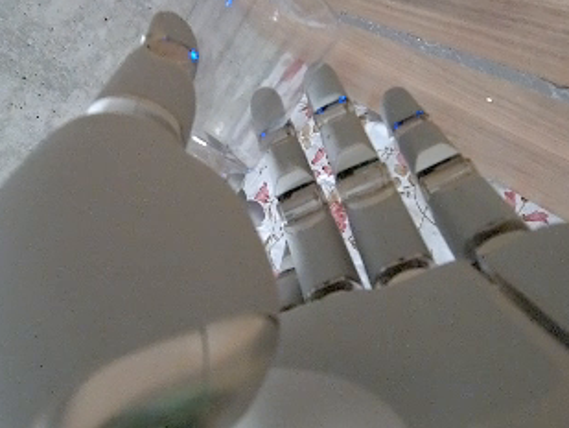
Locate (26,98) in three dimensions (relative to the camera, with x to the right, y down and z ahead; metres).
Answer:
(-0.445, -0.182, 0.656)

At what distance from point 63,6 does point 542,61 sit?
0.670m

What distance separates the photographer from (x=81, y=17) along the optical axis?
0.642 metres

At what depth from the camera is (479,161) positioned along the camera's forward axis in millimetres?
494

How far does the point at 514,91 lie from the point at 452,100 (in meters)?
0.097

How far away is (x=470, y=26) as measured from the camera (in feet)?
0.843

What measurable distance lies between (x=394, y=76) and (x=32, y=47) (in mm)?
571

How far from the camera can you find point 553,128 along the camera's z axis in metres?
0.301

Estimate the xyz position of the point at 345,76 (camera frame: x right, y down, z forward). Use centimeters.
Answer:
(8.2, -17.8, 57.9)

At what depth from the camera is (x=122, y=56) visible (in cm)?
70.8

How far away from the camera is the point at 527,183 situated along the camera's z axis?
1.464 feet

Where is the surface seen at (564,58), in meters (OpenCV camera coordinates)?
(0.143, -0.075, 0.225)

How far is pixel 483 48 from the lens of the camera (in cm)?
26.9

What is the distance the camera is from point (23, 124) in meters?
0.672

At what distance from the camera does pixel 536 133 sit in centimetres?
32.6
